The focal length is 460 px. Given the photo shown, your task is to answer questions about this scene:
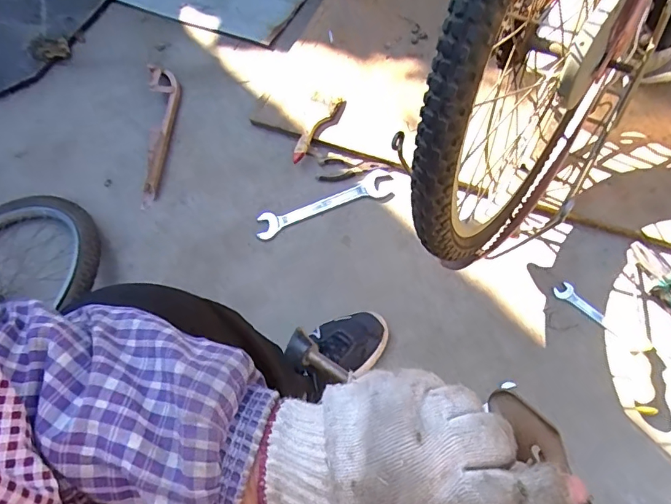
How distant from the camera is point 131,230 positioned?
3.246 ft

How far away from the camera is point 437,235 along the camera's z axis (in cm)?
46.4

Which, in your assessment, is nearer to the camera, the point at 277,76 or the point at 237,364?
the point at 237,364

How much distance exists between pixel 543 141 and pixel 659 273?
0.923ft

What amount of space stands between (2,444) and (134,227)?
2.707ft

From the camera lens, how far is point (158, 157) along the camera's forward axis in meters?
1.036

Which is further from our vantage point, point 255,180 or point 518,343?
point 255,180

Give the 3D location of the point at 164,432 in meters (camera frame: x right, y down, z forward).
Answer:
(-0.093, 0.099, 0.252)

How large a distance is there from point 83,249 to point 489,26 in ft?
2.916

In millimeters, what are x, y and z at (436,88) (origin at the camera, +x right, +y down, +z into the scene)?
(77, -124, 349)

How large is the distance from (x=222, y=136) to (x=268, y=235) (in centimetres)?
27.9

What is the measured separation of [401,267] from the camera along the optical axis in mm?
838

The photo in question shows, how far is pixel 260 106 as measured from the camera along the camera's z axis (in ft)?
3.369

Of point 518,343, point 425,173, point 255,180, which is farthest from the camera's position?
point 255,180

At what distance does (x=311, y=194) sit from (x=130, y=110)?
513mm

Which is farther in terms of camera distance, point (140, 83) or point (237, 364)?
point (140, 83)

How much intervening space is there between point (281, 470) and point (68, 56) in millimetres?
1339

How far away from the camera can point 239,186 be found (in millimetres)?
959

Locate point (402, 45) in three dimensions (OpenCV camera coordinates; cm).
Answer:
(15.0, -45.9, 102.5)

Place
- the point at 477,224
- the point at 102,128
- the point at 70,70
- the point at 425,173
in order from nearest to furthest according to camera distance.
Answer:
1. the point at 425,173
2. the point at 477,224
3. the point at 102,128
4. the point at 70,70

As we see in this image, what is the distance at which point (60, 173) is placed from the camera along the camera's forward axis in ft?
3.709

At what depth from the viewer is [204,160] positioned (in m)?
1.008

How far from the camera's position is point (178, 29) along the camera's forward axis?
3.939ft
